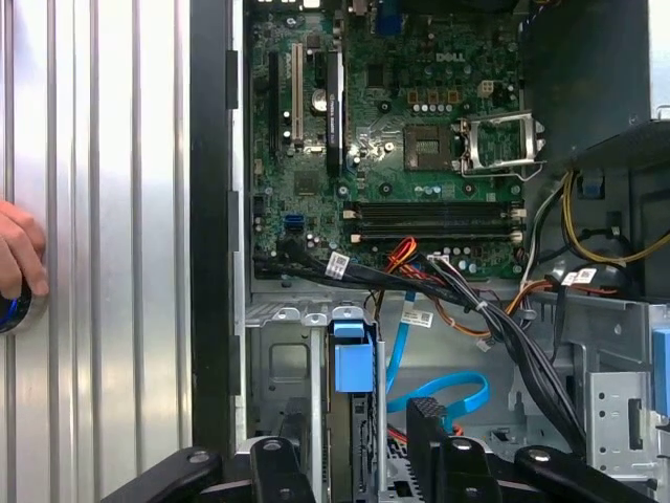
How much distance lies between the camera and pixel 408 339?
391mm

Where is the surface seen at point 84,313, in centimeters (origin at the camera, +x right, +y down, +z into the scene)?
(-23.4, 5.4, 38.8)

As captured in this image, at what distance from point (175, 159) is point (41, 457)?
306 millimetres

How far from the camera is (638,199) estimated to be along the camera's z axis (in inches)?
15.13

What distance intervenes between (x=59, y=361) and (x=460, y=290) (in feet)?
1.210

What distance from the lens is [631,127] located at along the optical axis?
254 millimetres

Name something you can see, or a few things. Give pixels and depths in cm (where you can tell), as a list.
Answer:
- blue cable (476, 399)
- disk (353, 365): 23.3 cm
- motherboard (419, 137): 37.6 cm
- table (116, 210): 39.0 cm

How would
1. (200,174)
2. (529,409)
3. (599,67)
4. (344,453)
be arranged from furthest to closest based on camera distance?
1. (529,409)
2. (599,67)
3. (344,453)
4. (200,174)

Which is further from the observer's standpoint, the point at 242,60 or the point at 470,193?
the point at 470,193

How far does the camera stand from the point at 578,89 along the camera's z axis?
1.004ft

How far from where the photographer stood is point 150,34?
0.394 m

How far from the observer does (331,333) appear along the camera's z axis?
236 millimetres

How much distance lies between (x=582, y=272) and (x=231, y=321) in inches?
9.77

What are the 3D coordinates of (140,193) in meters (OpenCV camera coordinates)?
(-0.181, -0.059, 0.391)

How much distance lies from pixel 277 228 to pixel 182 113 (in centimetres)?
14.7

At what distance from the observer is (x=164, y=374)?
0.389 meters

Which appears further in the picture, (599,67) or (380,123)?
(380,123)

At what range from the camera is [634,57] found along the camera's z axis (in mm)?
251
